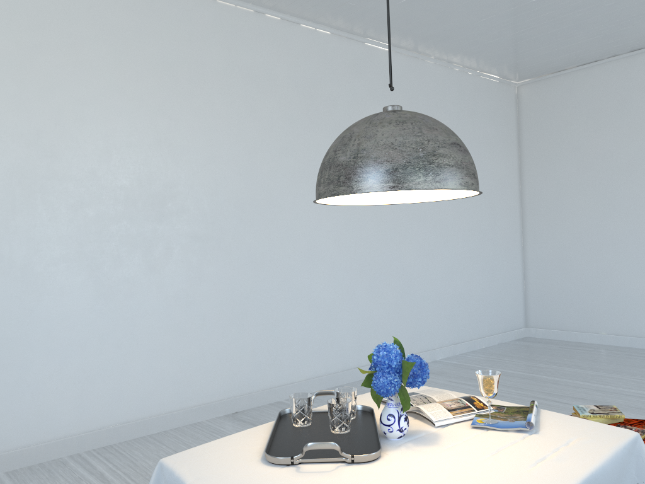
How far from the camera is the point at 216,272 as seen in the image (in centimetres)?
486

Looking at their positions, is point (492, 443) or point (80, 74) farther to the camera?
point (80, 74)

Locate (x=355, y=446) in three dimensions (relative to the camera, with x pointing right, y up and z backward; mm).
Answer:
(116, -682, -1961)

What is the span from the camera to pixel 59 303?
402 centimetres

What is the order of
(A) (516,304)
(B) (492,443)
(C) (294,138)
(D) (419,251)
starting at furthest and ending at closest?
(A) (516,304) > (D) (419,251) > (C) (294,138) > (B) (492,443)

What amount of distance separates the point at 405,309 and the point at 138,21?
13.1 ft

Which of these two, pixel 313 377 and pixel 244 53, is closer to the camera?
pixel 244 53

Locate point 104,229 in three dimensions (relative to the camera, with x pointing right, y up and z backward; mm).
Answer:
(-1654, 175, -4245)

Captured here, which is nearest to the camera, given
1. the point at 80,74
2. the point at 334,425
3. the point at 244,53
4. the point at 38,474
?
the point at 334,425

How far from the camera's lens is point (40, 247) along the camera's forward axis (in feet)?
13.0

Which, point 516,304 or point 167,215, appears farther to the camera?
point 516,304

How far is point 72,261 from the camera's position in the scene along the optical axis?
4085 millimetres

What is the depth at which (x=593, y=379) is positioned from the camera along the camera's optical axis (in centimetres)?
555

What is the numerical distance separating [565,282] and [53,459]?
6504 millimetres

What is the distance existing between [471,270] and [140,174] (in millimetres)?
4513

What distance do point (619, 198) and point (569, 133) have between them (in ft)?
3.65

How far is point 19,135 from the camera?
12.7 feet

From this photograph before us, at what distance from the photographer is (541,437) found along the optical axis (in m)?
2.00

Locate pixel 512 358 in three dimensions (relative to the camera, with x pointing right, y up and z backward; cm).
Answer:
(226, -127, -664)

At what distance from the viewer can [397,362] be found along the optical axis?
2.01 meters

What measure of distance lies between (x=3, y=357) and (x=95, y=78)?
2.12 metres

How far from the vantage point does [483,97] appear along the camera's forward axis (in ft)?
24.8

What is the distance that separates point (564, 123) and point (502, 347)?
3142mm
